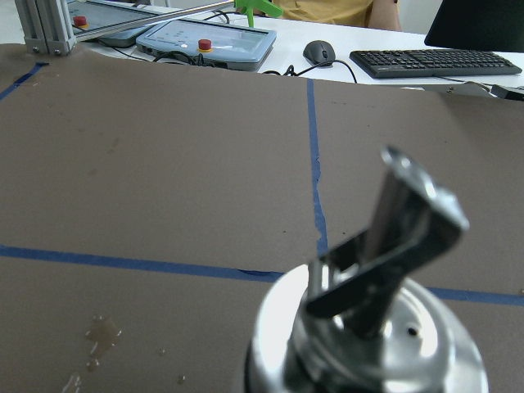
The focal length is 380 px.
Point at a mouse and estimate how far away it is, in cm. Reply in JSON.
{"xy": [319, 51], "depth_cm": 93.4}
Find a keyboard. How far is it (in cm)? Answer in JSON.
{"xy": [421, 63], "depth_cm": 95.1}
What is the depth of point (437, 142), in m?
0.492
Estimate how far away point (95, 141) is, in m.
0.424
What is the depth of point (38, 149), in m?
0.403
